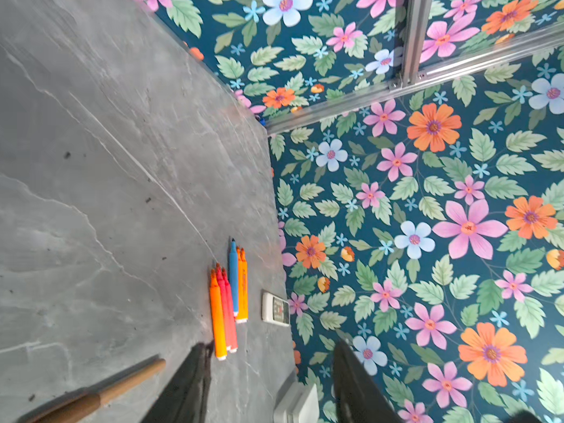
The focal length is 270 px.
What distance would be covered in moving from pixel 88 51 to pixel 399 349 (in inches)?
31.66

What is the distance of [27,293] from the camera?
20.3 cm

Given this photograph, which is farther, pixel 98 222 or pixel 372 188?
pixel 372 188

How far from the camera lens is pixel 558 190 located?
60.5cm

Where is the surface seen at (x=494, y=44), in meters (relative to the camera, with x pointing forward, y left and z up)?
(0.638, -0.495, 0.366)

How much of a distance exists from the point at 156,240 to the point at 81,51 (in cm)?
20.8

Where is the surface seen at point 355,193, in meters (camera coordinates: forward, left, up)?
(0.754, -0.199, 0.048)

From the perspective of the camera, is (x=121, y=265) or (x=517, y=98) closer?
(x=121, y=265)

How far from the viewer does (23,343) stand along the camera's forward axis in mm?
196

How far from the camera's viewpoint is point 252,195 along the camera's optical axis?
0.620m

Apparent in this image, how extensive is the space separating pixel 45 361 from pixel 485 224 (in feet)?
2.604

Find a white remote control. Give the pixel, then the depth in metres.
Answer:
[275, 307], 0.604 metres

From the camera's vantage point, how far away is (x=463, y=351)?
2.109 feet

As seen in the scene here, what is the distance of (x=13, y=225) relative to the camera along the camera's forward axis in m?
0.200

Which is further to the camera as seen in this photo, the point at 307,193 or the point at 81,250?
the point at 307,193

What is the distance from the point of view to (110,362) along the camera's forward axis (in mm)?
256

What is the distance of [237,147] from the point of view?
58.8 centimetres

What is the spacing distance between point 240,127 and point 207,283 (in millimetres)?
346
